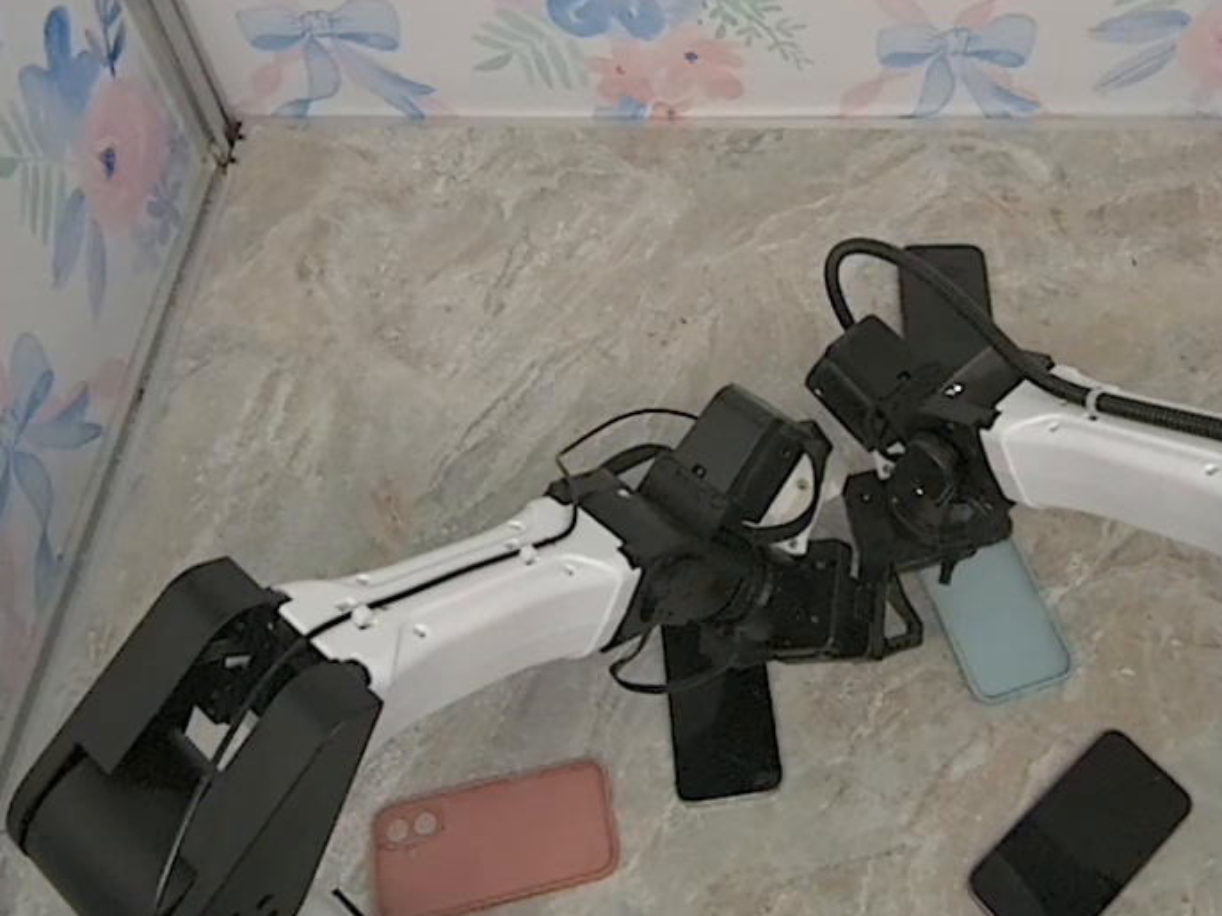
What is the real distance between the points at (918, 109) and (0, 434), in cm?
80.2
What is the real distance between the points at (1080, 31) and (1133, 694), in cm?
58.6
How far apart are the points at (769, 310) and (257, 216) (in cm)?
46.2
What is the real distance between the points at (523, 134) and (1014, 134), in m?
0.46
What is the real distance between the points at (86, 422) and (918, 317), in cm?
67.3
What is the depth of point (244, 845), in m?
0.44
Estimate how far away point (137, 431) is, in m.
1.06
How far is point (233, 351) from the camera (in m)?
1.08
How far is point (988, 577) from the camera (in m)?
0.95
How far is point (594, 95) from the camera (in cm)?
124.6
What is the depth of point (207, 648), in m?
0.47
